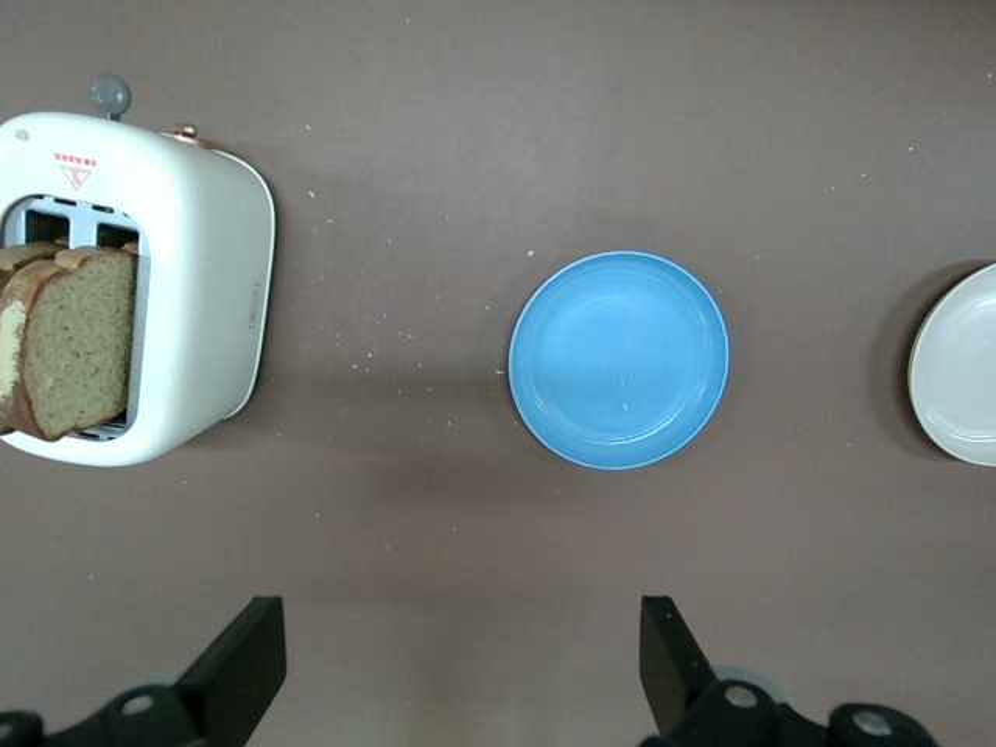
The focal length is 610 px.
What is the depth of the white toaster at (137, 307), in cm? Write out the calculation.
True size ≈ 21.4 cm
Edge pixels: (137, 128), (137, 462)
Size in pixels = 462 - 128 = 334 px
Distance = focal length * true size / size in pixels = 610 * 21.4 / 334 = 39.1 cm
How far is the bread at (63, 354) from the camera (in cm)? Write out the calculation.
True size ≈ 10.7 cm
Edge pixels: (60, 435), (69, 250)
Size in pixels = sqrt((69 - 60)^2 + (435 - 250)^2) = 185 px
Distance = focal length * true size / size in pixels = 610 * 10.7 / 185 = 35.3 cm
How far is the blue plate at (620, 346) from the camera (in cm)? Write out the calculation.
True size ≈ 19.9 cm
Edge pixels: (618, 251), (618, 469)
Size in pixels = 469 - 251 = 218 px
Distance = focal length * true size / size in pixels = 610 * 19.9 / 218 = 55.7 cm
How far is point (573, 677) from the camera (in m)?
0.630
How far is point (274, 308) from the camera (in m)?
0.538
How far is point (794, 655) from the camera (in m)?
0.635
